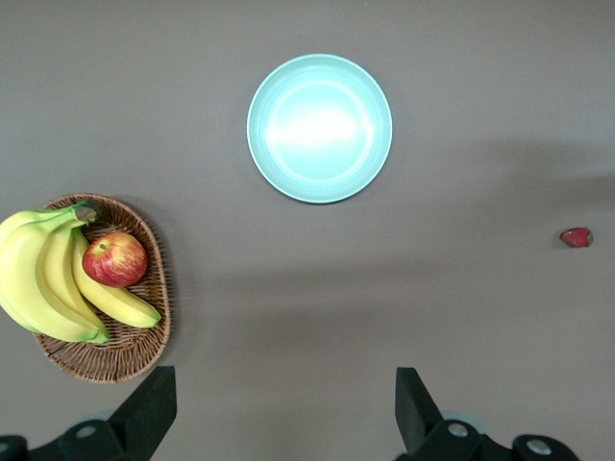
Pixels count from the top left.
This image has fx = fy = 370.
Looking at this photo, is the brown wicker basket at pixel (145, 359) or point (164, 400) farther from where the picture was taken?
brown wicker basket at pixel (145, 359)
